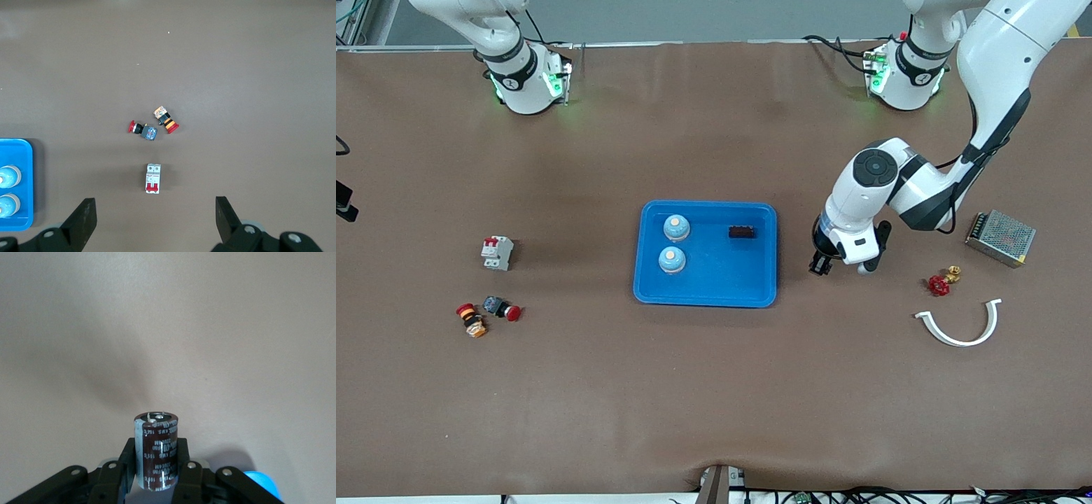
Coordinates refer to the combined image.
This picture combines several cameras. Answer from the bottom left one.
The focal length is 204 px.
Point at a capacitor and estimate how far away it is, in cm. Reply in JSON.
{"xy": [156, 452], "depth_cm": 12.9}
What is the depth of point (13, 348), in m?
0.193
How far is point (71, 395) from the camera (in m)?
0.208
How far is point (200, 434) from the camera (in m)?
0.235
